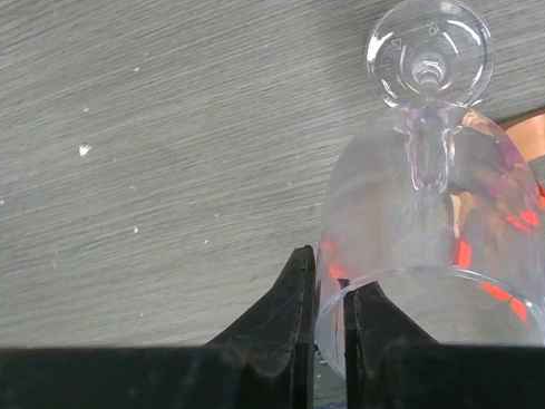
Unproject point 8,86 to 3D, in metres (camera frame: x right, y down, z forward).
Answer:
(-0.159, -0.072, 0.318)

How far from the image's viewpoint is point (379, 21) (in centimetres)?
25.1

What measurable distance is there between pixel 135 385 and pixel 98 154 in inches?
12.35

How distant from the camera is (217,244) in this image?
0.343 metres

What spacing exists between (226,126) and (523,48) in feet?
0.572

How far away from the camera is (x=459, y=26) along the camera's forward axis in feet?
0.797

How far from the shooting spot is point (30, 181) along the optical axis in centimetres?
34.9

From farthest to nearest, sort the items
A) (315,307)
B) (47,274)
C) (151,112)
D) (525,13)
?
(47,274), (151,112), (525,13), (315,307)

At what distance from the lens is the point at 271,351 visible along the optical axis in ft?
0.241

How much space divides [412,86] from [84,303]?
0.297m

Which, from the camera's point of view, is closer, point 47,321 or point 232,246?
point 232,246

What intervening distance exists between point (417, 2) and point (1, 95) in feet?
0.838

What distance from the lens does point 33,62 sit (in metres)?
0.306

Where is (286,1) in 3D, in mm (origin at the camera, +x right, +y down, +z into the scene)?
(8, -108, 258)

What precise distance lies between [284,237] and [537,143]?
16.9 cm

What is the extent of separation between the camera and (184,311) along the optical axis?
0.379 meters

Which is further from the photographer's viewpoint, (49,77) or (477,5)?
(49,77)

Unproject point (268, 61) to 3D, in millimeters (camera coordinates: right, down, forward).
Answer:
(-2, -80, 275)

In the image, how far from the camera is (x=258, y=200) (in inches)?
12.56

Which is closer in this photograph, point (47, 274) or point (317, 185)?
point (317, 185)

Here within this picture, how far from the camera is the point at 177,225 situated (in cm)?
34.2

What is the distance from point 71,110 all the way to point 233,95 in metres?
0.104

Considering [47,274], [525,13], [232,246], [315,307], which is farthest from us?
[47,274]
